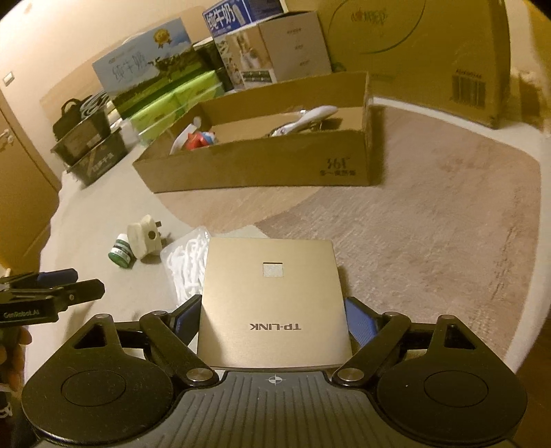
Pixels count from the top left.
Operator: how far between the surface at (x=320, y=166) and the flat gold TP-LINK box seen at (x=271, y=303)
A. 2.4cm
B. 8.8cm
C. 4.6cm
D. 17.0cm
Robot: D
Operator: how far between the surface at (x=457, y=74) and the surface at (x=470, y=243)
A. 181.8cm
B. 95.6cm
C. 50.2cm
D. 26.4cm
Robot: D
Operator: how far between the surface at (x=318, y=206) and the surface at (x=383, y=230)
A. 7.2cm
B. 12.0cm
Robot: A
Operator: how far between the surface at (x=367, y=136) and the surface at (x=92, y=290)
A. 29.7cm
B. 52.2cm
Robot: A
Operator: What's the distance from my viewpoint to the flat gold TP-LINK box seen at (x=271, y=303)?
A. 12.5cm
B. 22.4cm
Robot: A
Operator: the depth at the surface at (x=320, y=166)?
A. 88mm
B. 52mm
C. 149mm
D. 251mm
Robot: D
